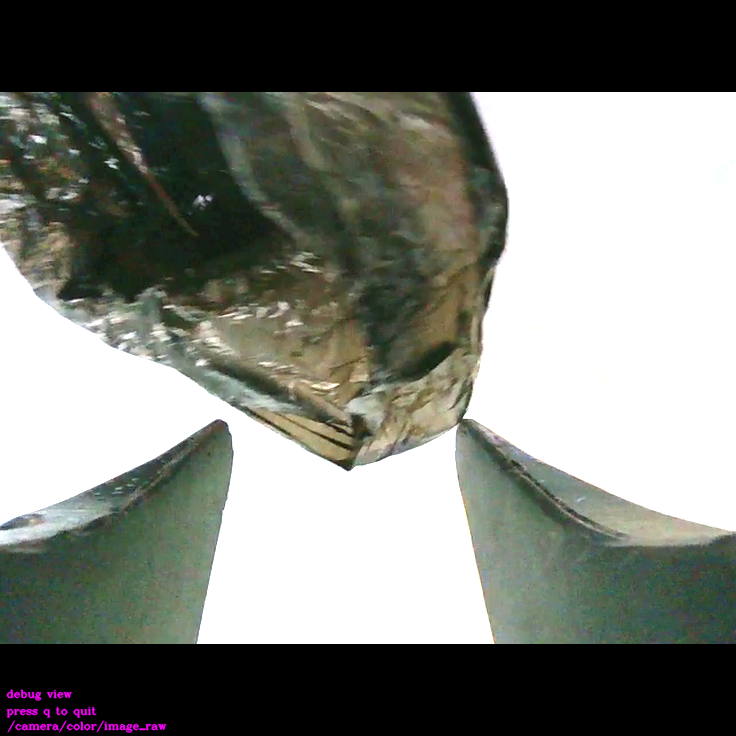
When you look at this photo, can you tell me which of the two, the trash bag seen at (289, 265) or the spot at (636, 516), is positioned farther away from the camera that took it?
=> the trash bag seen at (289, 265)
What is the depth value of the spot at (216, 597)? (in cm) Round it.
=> about 43 cm
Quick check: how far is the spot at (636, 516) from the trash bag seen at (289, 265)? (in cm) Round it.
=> about 11 cm
